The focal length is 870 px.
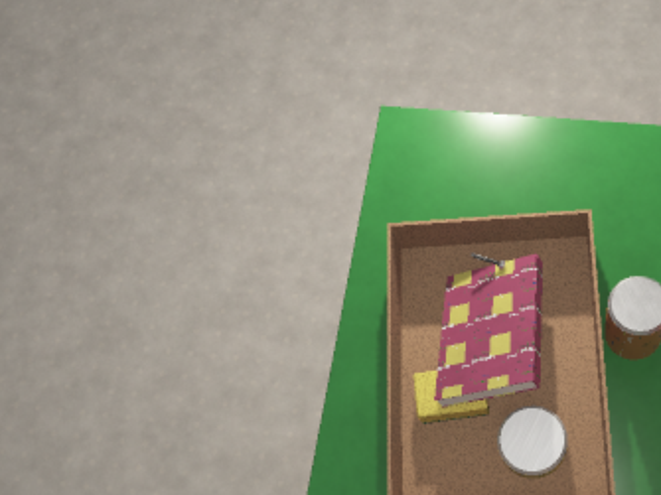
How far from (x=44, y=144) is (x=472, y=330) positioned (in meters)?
1.79

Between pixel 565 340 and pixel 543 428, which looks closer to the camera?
pixel 543 428

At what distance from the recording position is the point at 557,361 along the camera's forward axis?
1.07 meters

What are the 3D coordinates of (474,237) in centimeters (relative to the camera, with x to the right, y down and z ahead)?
(19.0, -1.4, 114.2)

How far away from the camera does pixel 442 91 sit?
2316 millimetres

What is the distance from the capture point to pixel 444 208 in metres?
1.20

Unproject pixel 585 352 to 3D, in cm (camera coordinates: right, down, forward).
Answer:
(32.1, 13.1, 106.2)

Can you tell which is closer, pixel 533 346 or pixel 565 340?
pixel 533 346

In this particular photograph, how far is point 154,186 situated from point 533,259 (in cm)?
152.2

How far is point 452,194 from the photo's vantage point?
1201 mm

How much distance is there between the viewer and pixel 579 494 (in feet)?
3.26

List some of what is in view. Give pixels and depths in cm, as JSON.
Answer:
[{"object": "book", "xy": [490, 332], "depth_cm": 103.0}, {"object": "can", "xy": [636, 318], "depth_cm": 95.5}]

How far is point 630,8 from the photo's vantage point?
2.28m

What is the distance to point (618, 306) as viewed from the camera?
0.97 metres

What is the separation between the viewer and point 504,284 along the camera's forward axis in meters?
1.06

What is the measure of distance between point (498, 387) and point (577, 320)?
17.9cm

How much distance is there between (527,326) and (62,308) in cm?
159.2
